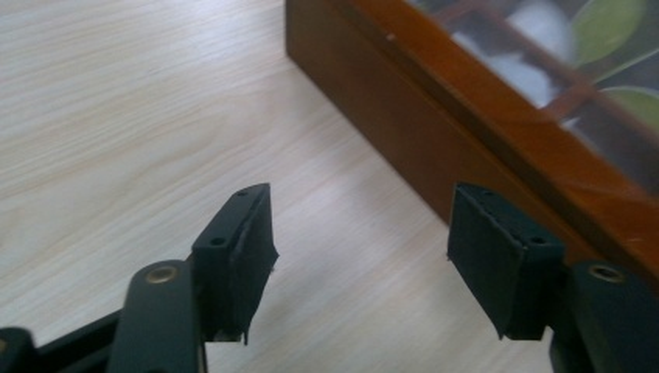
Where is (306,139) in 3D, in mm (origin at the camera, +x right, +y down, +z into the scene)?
(-12, -25, 178)

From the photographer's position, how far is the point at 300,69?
0.200 m

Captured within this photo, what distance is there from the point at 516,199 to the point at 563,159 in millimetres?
21

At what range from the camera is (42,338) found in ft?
0.397

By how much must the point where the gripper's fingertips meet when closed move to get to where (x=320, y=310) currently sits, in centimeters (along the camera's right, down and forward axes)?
(-1.3, 4.4, 2.6)

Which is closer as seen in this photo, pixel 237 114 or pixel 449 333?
pixel 449 333

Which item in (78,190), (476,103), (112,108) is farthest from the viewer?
(112,108)

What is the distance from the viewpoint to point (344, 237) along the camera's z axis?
0.156m

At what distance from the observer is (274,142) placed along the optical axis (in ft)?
0.572

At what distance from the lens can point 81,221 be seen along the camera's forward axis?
0.143 meters

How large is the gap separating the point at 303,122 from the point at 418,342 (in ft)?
0.394

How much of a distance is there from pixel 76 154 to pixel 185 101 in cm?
5.6

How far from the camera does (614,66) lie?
0.568 ft

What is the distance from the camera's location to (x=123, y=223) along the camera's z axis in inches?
5.71

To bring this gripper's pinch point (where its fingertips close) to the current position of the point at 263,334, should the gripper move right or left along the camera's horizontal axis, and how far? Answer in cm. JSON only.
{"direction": "left", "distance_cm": 3.6}

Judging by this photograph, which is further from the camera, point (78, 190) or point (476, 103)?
point (78, 190)

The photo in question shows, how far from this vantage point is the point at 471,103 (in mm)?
125

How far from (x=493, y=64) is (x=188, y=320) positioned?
0.154m

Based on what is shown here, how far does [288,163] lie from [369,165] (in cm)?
4.2

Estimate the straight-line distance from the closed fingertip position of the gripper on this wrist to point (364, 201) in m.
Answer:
0.053

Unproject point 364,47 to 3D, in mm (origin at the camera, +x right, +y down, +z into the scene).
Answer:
(15, -62, 150)

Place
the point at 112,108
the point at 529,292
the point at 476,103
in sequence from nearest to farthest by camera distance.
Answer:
1. the point at 529,292
2. the point at 476,103
3. the point at 112,108

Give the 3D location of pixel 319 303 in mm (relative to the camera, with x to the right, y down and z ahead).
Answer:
(-4, 49, 141)

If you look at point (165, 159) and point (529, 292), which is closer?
point (529, 292)

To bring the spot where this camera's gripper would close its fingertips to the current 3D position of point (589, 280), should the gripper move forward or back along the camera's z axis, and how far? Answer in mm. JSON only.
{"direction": "back", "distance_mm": 52}

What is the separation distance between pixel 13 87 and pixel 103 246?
103mm

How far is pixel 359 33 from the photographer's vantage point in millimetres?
149
